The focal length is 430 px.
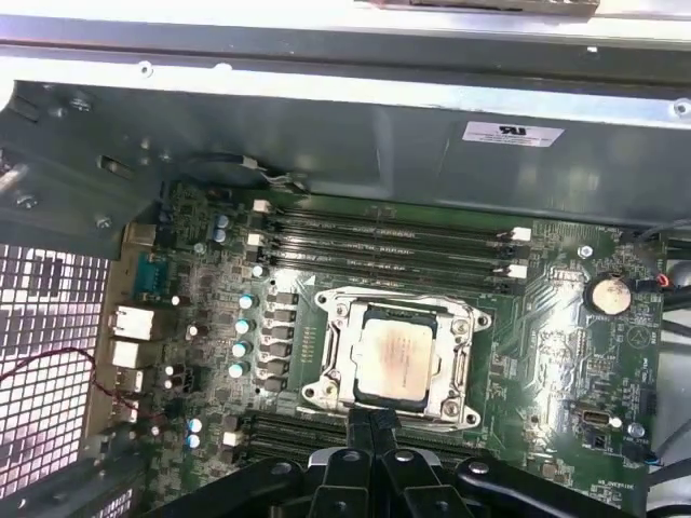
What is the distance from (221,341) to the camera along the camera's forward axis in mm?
266

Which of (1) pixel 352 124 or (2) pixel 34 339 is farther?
(2) pixel 34 339

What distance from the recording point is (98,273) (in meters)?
0.233

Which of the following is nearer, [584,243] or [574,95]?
[574,95]

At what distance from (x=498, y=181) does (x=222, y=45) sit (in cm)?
13.7

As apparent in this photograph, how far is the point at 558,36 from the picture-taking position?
0.103 meters

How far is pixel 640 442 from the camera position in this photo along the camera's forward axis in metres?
0.232

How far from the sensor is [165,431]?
26.4 cm

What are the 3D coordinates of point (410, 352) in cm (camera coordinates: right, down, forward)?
(3.8, 5.0, 24.3)

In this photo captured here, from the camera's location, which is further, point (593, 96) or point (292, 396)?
point (292, 396)

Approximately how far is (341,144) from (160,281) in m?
0.161

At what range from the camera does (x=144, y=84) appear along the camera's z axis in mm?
119

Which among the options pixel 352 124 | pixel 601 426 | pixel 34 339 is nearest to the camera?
pixel 352 124

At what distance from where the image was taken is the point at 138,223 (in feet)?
0.827

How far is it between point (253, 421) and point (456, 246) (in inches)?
6.21

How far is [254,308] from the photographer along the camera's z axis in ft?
0.871

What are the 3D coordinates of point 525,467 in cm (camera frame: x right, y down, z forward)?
(10.3, 11.5, 24.0)

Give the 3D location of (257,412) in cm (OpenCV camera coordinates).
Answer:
(-5.2, 8.9, 25.9)

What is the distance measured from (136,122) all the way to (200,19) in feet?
0.264

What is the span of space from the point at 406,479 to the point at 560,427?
0.586 ft

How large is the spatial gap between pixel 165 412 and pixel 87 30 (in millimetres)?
205

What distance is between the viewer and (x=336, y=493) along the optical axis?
92 mm

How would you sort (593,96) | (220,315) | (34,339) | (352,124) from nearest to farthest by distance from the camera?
(593,96)
(352,124)
(34,339)
(220,315)
